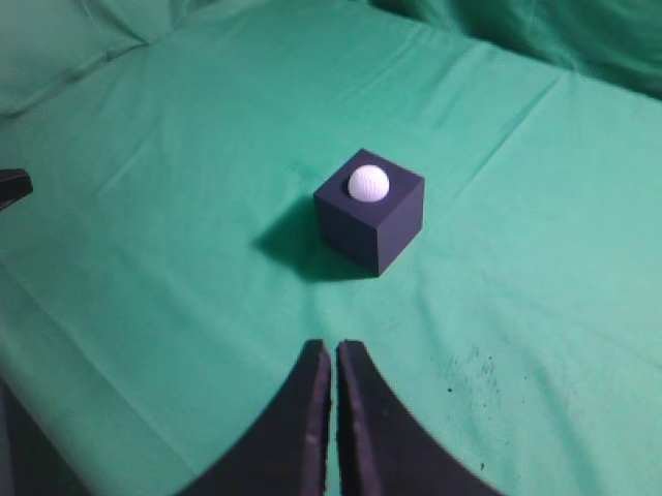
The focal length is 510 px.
<question>Would a sleeve tailored to the ball be too loose on the cube at (379,223)?
1: no
2: yes</question>
<answer>1: no</answer>
<question>Is it false that the ball is smaller than the cube at (379,223) in real life?
1: no
2: yes</question>
<answer>1: no</answer>
